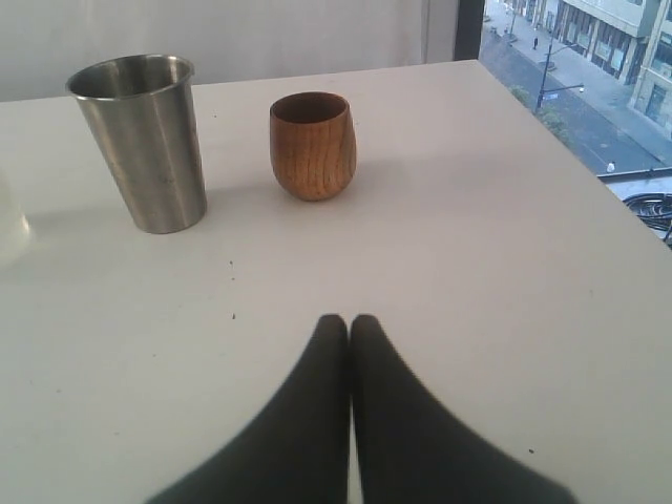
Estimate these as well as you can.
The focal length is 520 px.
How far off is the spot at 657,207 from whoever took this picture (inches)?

63.1 inches.

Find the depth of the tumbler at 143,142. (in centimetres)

38.2 centimetres.

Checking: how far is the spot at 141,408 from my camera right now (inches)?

12.1 inches.

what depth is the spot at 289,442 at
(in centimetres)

6.8 centimetres.

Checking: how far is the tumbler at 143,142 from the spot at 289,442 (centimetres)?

35.3 centimetres.

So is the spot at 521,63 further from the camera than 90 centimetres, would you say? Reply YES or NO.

YES.

